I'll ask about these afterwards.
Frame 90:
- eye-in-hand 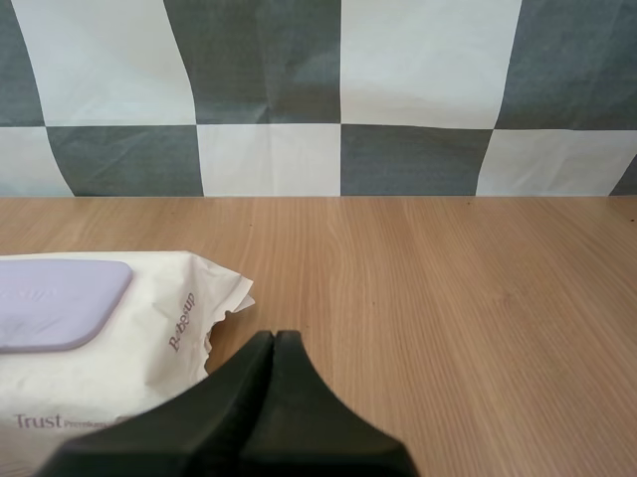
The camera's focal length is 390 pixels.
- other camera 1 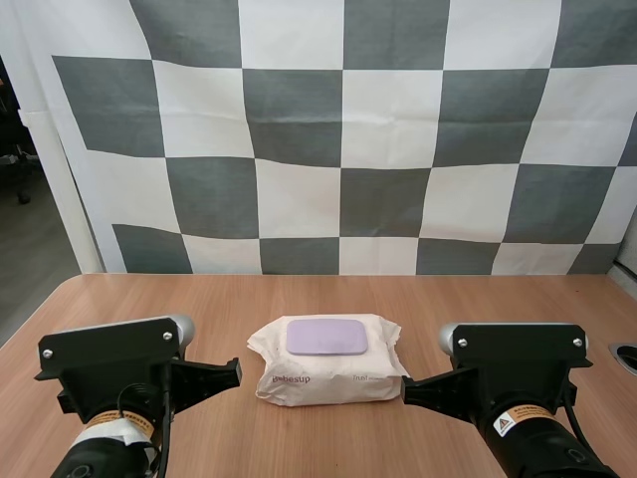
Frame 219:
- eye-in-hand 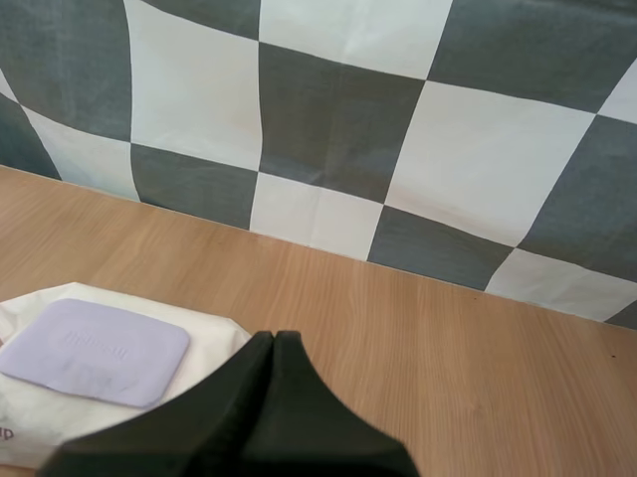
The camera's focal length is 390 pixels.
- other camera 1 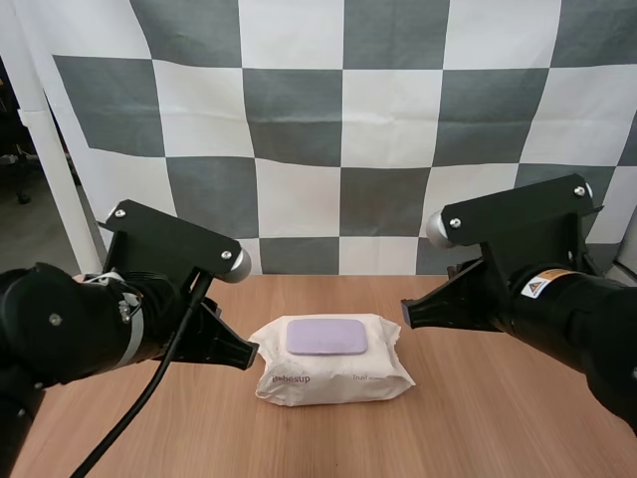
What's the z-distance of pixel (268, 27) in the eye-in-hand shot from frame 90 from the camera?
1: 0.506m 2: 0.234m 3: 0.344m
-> 3
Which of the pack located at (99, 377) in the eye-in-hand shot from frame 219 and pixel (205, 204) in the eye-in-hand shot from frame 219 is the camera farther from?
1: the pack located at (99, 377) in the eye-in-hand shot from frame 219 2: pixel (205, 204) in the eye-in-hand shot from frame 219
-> 2
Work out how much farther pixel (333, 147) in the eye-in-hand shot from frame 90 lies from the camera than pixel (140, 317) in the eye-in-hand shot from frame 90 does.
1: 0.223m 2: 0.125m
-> 1
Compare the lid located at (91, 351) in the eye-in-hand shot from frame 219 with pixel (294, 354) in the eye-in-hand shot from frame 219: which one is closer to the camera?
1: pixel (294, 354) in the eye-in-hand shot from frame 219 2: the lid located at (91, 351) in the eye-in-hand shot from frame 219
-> 1
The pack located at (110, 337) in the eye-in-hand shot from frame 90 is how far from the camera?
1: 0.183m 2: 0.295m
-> 1
